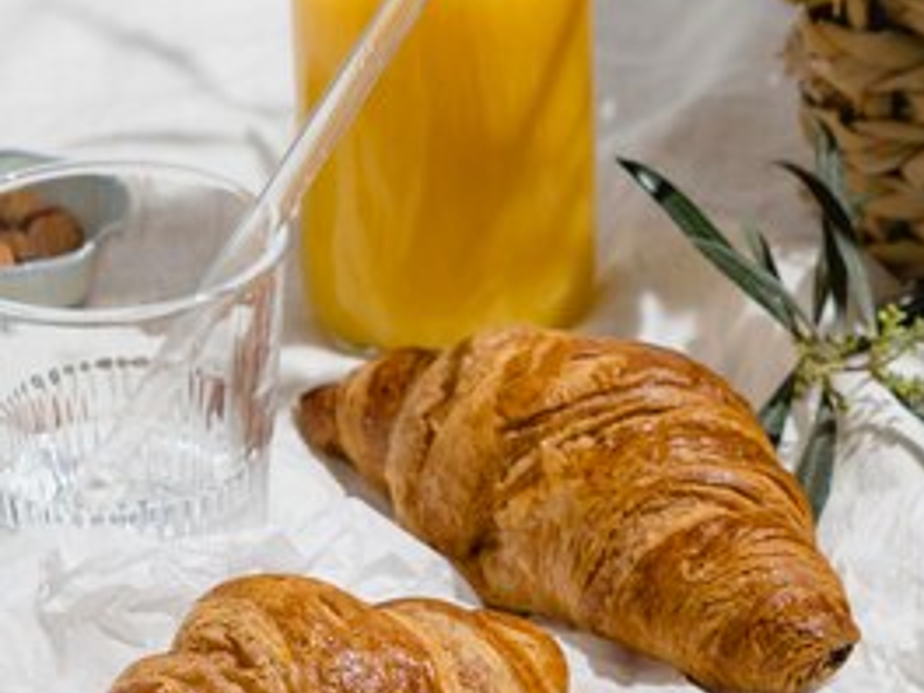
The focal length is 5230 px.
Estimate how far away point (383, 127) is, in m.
1.31
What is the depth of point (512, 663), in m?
1.14
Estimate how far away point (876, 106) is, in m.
1.31
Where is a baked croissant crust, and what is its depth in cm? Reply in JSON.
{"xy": [600, 498], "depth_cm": 119.6}
